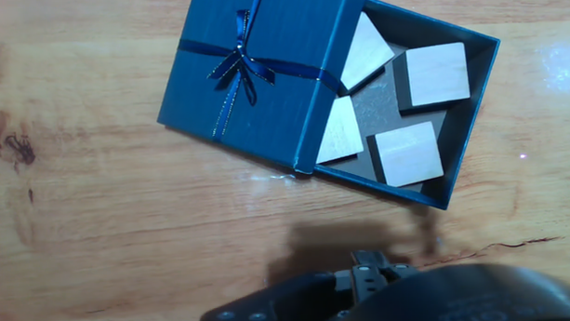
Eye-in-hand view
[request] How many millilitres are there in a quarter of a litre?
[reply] 250 millilitres
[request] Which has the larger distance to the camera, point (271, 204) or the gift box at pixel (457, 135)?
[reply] It's point (271, 204).
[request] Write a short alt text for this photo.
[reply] A partly open gift box holding several pale-topped blocks sits on a wooden surface.
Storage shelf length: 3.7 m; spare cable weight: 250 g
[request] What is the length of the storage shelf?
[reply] 3.7 m
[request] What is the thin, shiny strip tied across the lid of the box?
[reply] A ribbon
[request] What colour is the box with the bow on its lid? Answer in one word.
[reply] Blue
